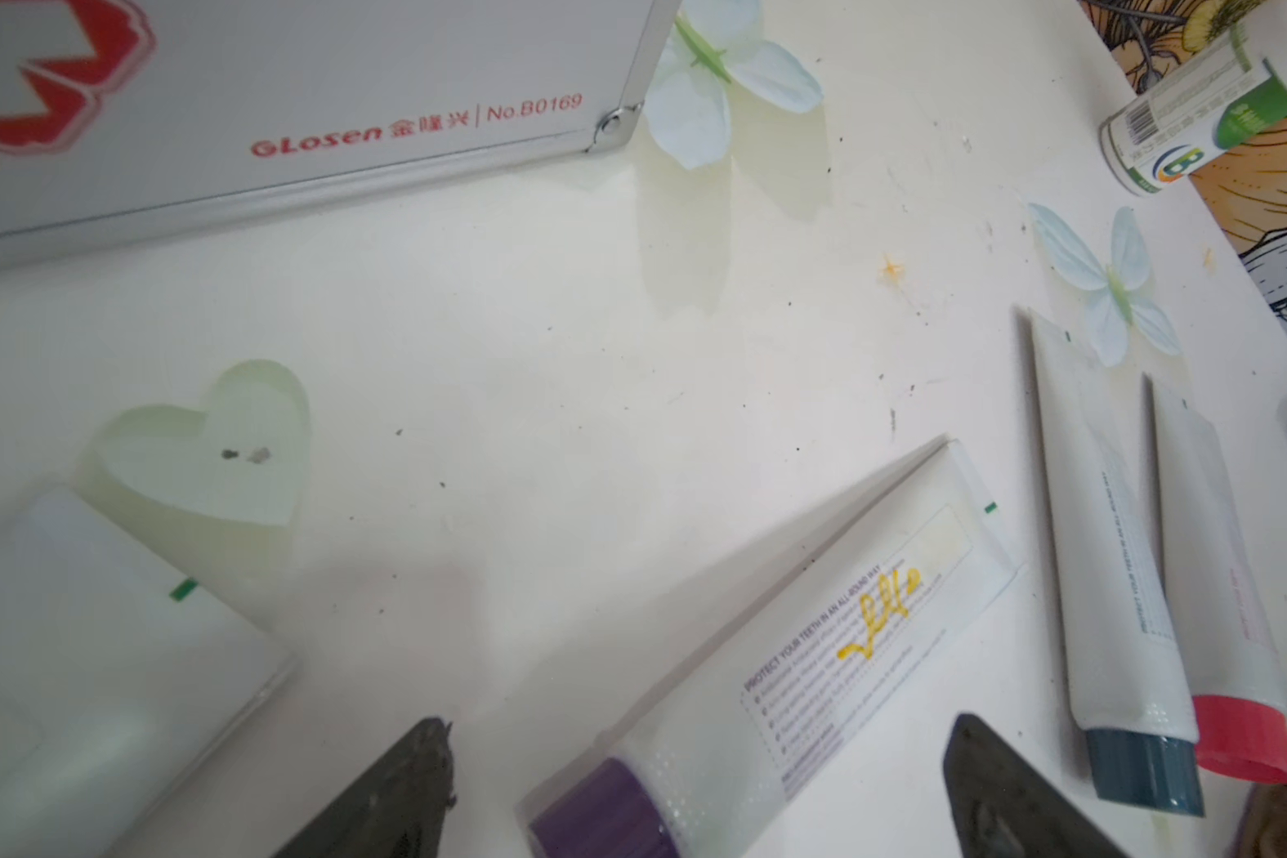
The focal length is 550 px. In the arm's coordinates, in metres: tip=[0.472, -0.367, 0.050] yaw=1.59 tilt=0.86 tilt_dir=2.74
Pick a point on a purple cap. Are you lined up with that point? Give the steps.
Purple cap: at (609, 851)
Where the gripper would land, going straight down: (662, 730)
Offset right in the picture ~ -0.012 m
Offset up in the picture ~ -0.017 m
Picture right, in the arm's axes = (cos(yaw), sin(yaw)) = (cos(1.59), sin(1.59)) = (-0.019, 1.000)
Picture up, in the arm's axes = (-sin(yaw), cos(yaw)) = (-1.000, -0.019)
Move = offset right * picture right + offset up * picture up = -0.012 * (-0.019, 1.000) + (-0.017) * (-1.000, -0.019) = (0.017, -0.012) m
Target = tip + move = (0.472, -0.367) + (0.017, -0.012) = (0.489, -0.379) m
Distance to move = sqrt(0.017**2 + (-0.012)**2) = 0.021 m
Lined up (within 0.02 m)? 0.021 >= 0.02, so no
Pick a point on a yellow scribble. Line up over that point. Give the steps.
Yellow scribble: at (884, 618)
Where the gripper would land, going straight down: (662, 730)
Offset right in the picture ~ 0.065 m
Offset up in the picture ~ 0.022 m
Picture right, in the arm's axes = (cos(yaw), sin(yaw)) = (cos(1.59), sin(1.59)) = (-0.019, 1.000)
Picture up, in the arm's axes = (-sin(yaw), cos(yaw)) = (-1.000, -0.019)
Move = offset right * picture right + offset up * picture up = 0.065 * (-0.019, 1.000) + 0.022 * (-1.000, -0.019) = (-0.023, 0.065) m
Target = tip + move = (0.472, -0.367) + (-0.023, 0.065) = (0.449, -0.302) m
Distance to move = sqrt((-0.023)**2 + 0.065**2) = 0.069 m
Lined up to begin with (within 0.02 m)? 0.069 >= 0.02, so no
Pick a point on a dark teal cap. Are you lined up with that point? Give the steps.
Dark teal cap: at (1146, 772)
Where the gripper would land, going straight down: (662, 730)
Offset right in the picture ~ 0.153 m
Offset up in the picture ~ -0.021 m
Picture right, in the arm's axes = (cos(yaw), sin(yaw)) = (cos(1.59), sin(1.59)) = (-0.019, 1.000)
Picture up, in the arm's axes = (-sin(yaw), cos(yaw)) = (-1.000, -0.019)
Move = offset right * picture right + offset up * picture up = 0.153 * (-0.019, 1.000) + (-0.021) * (-1.000, -0.019) = (0.018, 0.153) m
Target = tip + move = (0.472, -0.367) + (0.018, 0.153) = (0.490, -0.214) m
Distance to move = sqrt(0.018**2 + 0.153**2) = 0.154 m
Lined up (within 0.02 m)? 0.154 >= 0.02, so no
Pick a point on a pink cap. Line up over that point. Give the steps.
Pink cap: at (1242, 741)
Where the gripper would land, going straight down: (662, 730)
Offset right in the picture ~ 0.213 m
Offset up in the picture ~ -0.018 m
Picture right, in the arm's axes = (cos(yaw), sin(yaw)) = (cos(1.59), sin(1.59)) = (-0.019, 1.000)
Picture up, in the arm's axes = (-sin(yaw), cos(yaw)) = (-1.000, -0.019)
Move = offset right * picture right + offset up * picture up = 0.213 * (-0.019, 1.000) + (-0.018) * (-1.000, -0.019) = (0.014, 0.213) m
Target = tip + move = (0.472, -0.367) + (0.014, 0.213) = (0.486, -0.154) m
Distance to move = sqrt(0.014**2 + 0.213**2) = 0.213 m
Lined up to begin with (within 0.02 m)? 0.213 >= 0.02, so no
